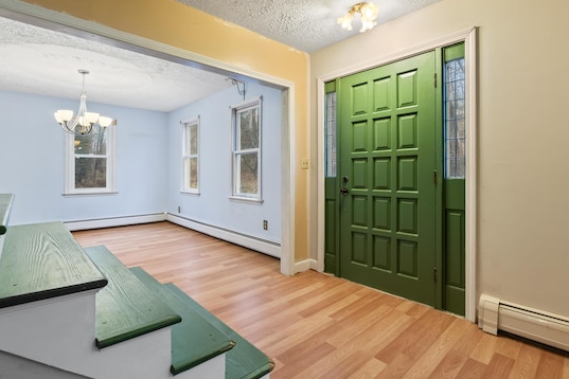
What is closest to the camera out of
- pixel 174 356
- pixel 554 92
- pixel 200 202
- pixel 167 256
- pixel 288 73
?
pixel 174 356

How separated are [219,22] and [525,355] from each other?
3.16 metres

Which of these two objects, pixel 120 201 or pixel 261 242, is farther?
pixel 120 201

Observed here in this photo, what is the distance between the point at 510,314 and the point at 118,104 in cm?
625

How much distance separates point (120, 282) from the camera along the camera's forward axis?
4.59 feet

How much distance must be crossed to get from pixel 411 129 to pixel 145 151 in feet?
17.3

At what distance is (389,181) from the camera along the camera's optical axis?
2460mm

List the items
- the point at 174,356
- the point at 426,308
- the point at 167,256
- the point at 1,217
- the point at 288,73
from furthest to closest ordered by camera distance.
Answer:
the point at 167,256 > the point at 288,73 > the point at 426,308 > the point at 174,356 > the point at 1,217

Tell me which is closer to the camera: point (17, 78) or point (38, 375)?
point (38, 375)

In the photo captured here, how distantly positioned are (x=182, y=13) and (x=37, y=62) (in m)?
2.44

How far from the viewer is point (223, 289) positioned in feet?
8.61

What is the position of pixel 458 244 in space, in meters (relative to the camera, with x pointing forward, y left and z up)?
(2.12, -1.30, -0.40)

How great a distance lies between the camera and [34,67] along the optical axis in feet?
11.3

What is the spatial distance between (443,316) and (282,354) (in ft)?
4.18

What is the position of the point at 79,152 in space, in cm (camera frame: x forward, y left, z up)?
(515, 374, 68)

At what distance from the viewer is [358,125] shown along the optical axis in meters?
2.64

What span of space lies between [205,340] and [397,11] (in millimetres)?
2627

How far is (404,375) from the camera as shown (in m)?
1.53

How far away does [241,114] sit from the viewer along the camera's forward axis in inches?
168

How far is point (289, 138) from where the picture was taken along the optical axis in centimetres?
292

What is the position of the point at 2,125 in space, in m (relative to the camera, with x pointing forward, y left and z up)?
(4.40, 4.42, 1.01)

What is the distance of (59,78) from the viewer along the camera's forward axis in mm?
3867

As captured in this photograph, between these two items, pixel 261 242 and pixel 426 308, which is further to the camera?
pixel 261 242
